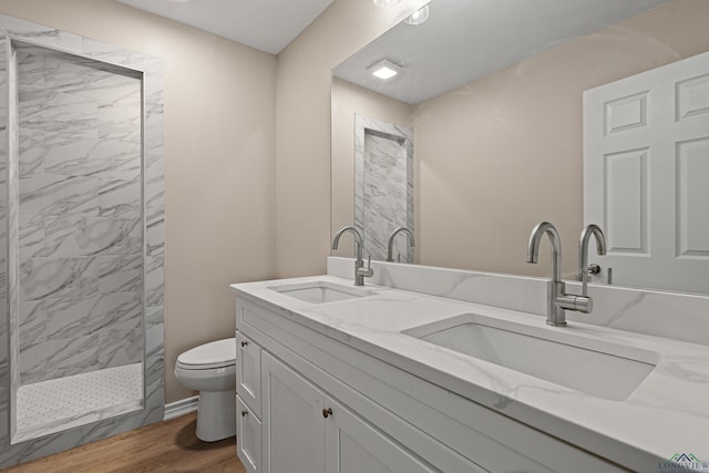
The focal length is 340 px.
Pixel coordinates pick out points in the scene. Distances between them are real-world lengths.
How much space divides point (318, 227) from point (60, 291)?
2133mm

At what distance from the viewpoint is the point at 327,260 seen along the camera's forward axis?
82.5 inches

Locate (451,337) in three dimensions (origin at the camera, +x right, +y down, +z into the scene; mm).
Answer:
(289, 301, 1024)

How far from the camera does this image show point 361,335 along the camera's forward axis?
0.85m

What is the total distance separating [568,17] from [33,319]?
3.61 m

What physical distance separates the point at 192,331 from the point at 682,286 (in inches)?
93.9

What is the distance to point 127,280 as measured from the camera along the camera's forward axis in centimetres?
288

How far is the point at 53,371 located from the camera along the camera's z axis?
8.52ft

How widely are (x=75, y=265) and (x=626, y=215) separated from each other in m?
3.41

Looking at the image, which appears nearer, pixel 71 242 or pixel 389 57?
pixel 389 57

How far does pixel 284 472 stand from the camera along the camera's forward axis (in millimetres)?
1208

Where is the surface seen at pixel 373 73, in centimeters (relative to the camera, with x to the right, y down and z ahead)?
(10, -83, 174)

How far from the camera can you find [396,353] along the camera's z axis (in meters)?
0.73

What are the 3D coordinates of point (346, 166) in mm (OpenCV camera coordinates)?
(-47, -393, 1931)

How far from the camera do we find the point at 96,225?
9.03 ft

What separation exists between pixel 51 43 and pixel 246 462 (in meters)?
2.31

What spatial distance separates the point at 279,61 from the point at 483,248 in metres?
2.17

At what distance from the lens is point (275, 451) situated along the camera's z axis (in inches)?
50.2

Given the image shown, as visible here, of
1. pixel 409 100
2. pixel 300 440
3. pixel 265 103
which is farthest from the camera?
pixel 265 103

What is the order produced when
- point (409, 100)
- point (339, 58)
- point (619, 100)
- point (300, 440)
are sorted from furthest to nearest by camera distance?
point (339, 58) > point (409, 100) > point (300, 440) > point (619, 100)

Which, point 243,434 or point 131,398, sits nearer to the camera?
point 243,434

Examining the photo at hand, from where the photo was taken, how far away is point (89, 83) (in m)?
2.71

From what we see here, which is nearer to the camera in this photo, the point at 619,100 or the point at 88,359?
the point at 619,100
